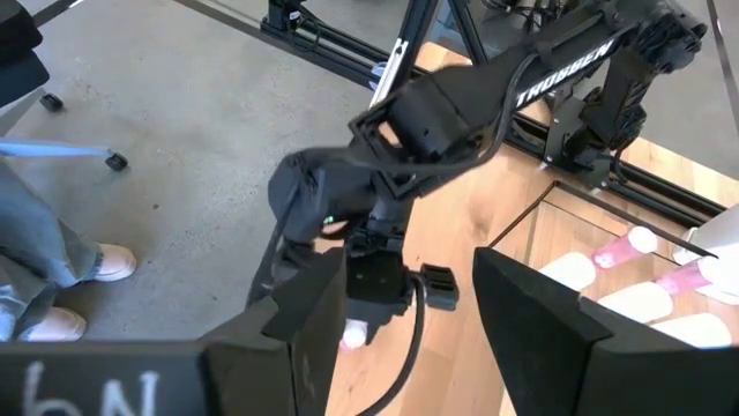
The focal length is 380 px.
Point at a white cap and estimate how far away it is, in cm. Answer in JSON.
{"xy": [642, 238], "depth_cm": 37.2}
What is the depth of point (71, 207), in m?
1.302
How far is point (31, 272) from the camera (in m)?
0.981
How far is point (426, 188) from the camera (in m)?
0.290
